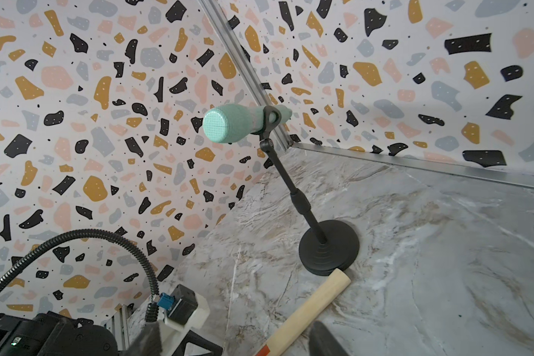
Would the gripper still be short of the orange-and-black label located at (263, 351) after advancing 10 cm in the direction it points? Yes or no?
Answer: yes
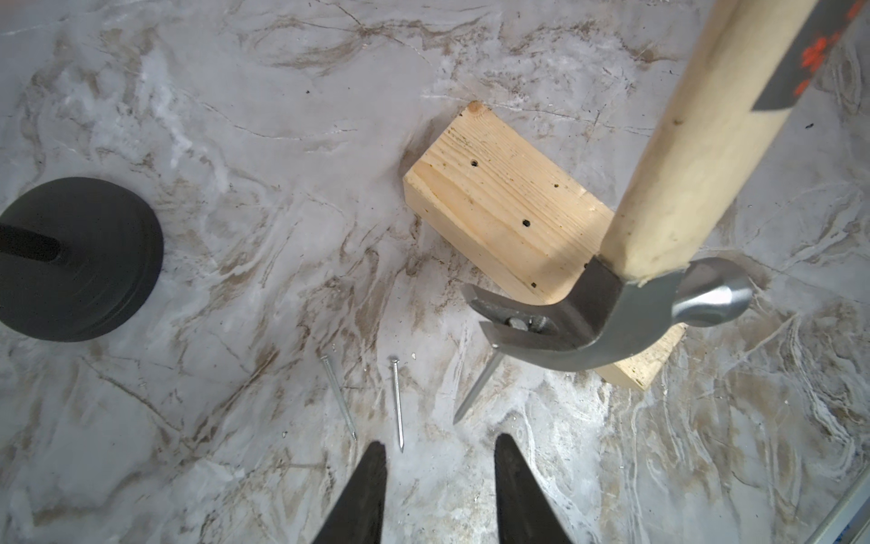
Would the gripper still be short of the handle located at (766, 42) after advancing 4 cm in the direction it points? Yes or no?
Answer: no
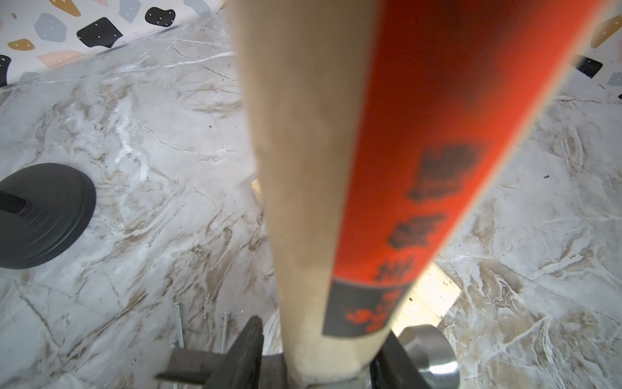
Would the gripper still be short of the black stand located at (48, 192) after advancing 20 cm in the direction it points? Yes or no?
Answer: no
